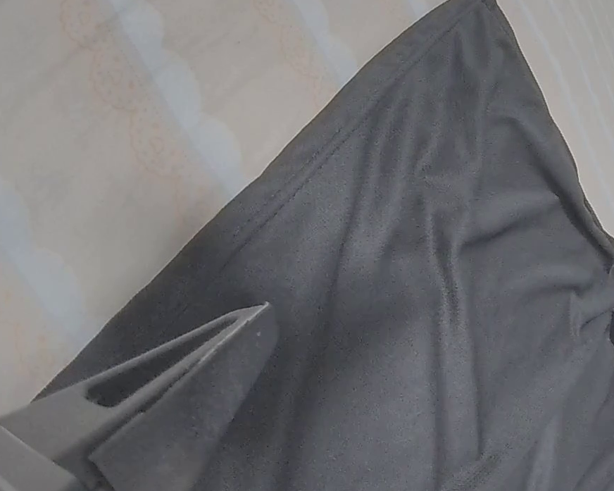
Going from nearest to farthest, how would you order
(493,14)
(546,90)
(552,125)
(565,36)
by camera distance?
(493,14), (552,125), (546,90), (565,36)

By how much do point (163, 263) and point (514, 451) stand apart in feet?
0.810

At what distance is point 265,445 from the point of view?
152 millimetres

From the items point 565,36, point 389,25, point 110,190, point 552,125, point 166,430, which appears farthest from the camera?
point 565,36

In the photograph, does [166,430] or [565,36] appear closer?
[166,430]

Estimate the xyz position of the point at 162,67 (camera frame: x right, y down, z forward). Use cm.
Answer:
(-5.9, -6.3, 13.3)

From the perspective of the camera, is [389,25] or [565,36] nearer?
[389,25]

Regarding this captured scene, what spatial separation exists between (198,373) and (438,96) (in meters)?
0.179

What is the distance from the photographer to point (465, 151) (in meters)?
0.195

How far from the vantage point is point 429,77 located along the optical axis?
0.184 m

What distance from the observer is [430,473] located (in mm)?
188

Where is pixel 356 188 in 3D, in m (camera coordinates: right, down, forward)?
(0.022, -0.026, 0.167)

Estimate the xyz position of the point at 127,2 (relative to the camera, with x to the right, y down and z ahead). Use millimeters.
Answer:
(-77, -86, 124)

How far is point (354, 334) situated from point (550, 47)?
1.056ft

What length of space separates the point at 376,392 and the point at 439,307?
55mm

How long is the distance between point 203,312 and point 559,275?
0.869 feet

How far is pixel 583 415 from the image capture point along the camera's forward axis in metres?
0.274

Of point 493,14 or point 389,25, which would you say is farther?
point 493,14

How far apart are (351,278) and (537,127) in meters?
0.188

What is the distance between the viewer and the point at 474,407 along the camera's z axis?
0.670 feet

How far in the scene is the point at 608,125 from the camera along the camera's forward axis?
1.091 ft

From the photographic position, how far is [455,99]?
0.192 meters

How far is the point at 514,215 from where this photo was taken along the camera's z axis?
223 mm
